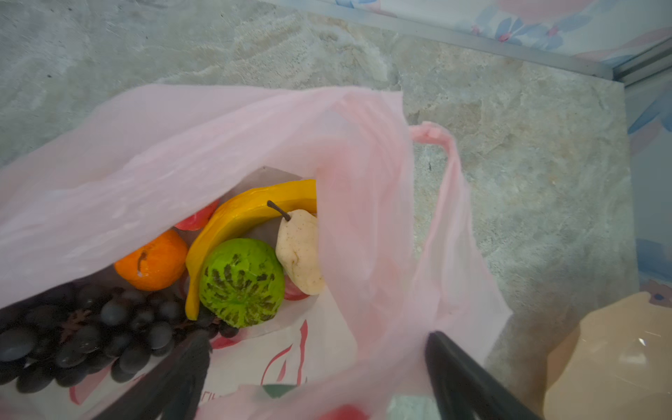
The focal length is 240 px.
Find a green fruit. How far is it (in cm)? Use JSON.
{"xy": [243, 276], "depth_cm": 17.9}
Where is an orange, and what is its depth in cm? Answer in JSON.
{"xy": [152, 267], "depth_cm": 19.1}
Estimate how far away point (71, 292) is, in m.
0.185
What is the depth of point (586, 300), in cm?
30.0
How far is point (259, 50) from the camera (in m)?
0.269
